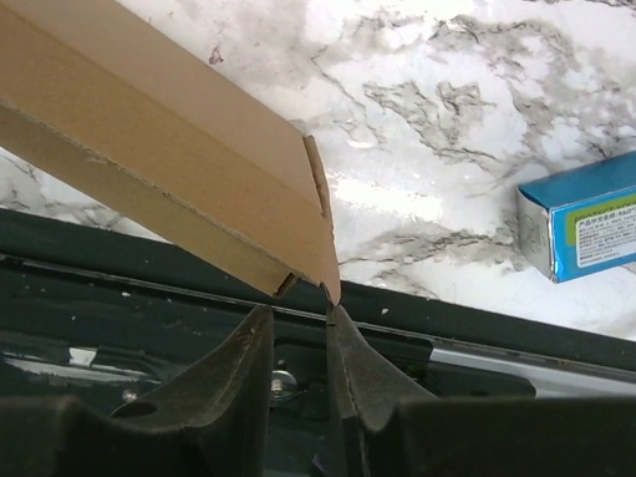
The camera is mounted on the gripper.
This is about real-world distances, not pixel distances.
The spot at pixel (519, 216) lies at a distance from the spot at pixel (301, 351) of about 16.3 centimeters.
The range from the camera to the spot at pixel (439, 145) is 28.4 centimeters.
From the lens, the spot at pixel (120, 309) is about 30.3 centimeters away.
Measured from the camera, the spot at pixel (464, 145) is 28.5 centimeters away.
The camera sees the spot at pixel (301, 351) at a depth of 32.3 centimeters.
